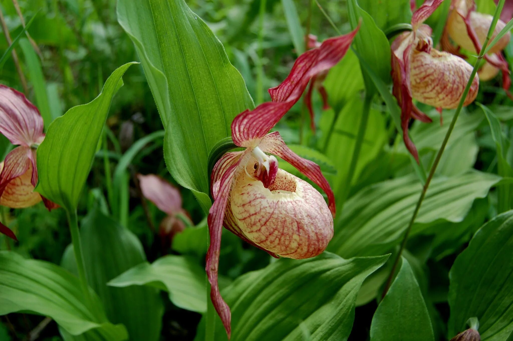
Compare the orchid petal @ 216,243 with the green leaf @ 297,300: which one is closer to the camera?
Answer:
the orchid petal
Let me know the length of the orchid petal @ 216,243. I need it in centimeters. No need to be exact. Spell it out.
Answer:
six centimetres
